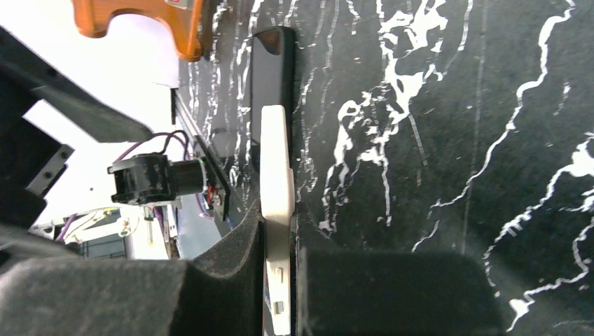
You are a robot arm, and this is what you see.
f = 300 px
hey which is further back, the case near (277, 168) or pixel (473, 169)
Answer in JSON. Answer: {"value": "pixel (473, 169)"}
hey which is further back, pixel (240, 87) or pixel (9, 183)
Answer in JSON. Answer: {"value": "pixel (240, 87)"}
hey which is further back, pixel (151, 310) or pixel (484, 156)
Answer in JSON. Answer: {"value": "pixel (484, 156)"}
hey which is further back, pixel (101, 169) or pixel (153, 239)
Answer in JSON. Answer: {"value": "pixel (153, 239)"}
